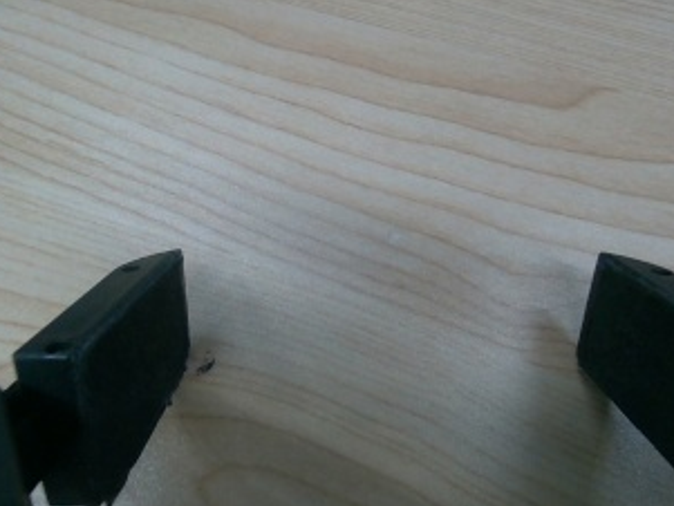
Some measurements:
**depth from camera for the surface at x=104, y=437
(Unit: inches) Leave out the unit.**
2.5

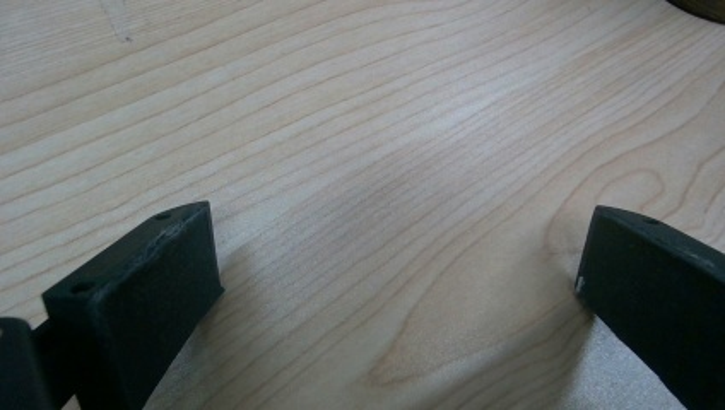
**depth from camera for the surface at x=329, y=113
(Unit: inches) Leave out the unit.**
4.7

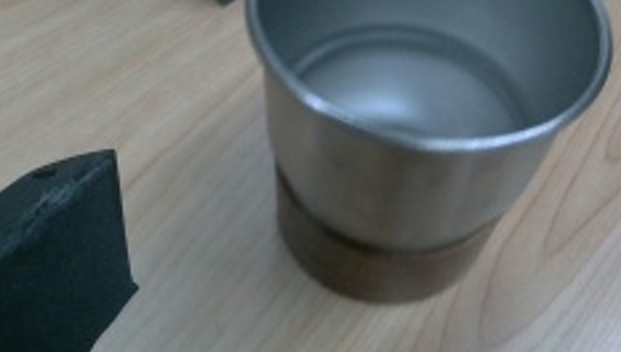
**depth from camera for the surface at x=278, y=89
(Unit: inches) Leave out the unit.**
4.4

